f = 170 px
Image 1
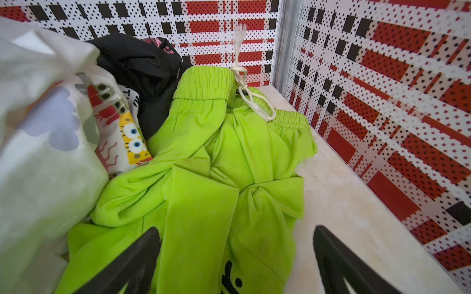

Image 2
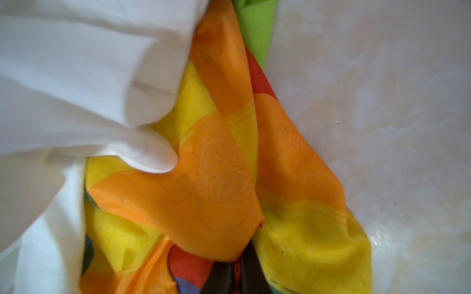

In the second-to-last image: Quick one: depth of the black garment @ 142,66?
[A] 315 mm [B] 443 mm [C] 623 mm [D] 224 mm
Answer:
[D]
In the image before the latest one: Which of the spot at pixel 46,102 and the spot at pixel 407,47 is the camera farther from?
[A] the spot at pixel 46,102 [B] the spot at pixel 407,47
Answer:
[B]
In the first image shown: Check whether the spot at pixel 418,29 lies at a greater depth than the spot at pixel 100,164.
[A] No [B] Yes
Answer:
[B]
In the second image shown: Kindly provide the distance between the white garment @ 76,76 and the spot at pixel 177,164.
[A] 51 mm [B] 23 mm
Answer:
[A]
